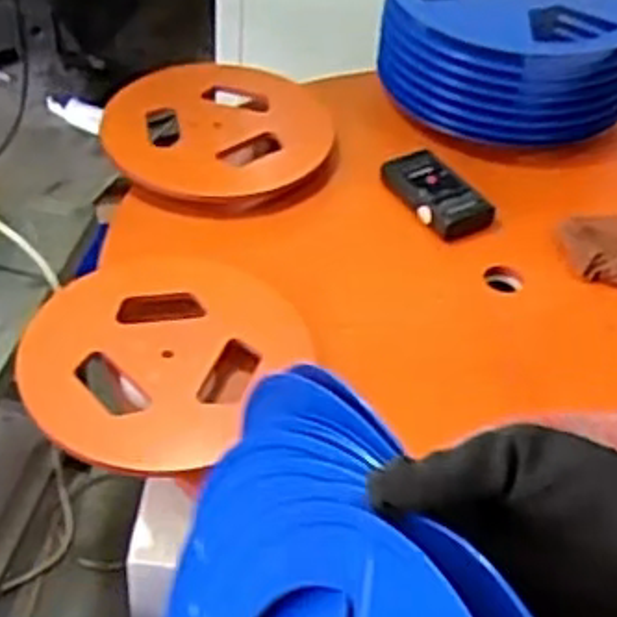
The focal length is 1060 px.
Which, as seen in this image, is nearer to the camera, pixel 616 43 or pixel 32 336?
pixel 32 336

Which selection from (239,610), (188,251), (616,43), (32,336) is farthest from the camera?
(616,43)

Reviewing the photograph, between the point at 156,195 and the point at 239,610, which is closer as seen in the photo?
the point at 239,610

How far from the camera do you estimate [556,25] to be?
4.199 ft

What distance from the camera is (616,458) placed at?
1.200 ft

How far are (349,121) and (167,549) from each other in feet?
1.940

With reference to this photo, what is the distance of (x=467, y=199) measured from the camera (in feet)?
3.951

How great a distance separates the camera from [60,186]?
86.56 inches

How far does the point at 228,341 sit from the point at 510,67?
1.595 feet

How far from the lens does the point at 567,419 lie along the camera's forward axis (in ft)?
1.251

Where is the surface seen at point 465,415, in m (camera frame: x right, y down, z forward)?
(0.162, 0.111, 1.094)

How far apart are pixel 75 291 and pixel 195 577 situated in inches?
23.50

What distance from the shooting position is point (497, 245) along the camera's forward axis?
119.7 cm

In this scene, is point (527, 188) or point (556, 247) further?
point (527, 188)

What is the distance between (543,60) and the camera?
1.236m

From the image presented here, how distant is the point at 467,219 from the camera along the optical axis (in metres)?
1.202

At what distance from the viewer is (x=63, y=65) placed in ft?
7.389

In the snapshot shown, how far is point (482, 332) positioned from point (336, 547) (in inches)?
30.00

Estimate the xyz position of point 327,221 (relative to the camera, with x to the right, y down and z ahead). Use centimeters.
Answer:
(2.0, -9.7, 119.3)

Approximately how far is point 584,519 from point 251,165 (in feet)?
3.036

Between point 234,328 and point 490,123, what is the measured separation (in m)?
0.459

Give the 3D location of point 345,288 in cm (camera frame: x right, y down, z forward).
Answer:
(3.9, -2.1, 112.2)

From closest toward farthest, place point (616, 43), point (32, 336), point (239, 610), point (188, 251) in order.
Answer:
1. point (239, 610)
2. point (32, 336)
3. point (188, 251)
4. point (616, 43)
